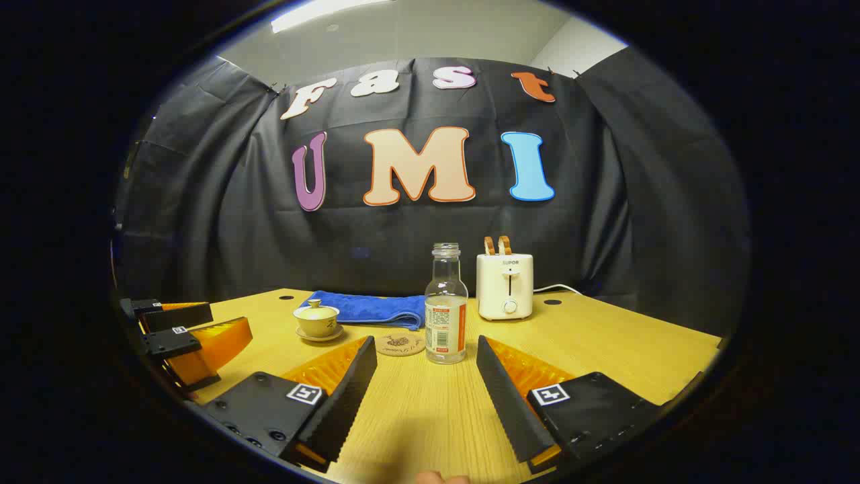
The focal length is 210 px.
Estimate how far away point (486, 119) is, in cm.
66.1
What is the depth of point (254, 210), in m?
0.635
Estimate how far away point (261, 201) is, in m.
0.671
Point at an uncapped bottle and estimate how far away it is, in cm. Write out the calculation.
Pixel: (445, 305)
Edge pixels: (425, 302), (467, 304)
Apparent size = √((467 - 425)² + (304 - 302)²) = 42 px
Actual size ≈ 5.8 cm
Depth = focal length · actual size / apparent size = 210 · 5.8 / 42 = 29.0 cm
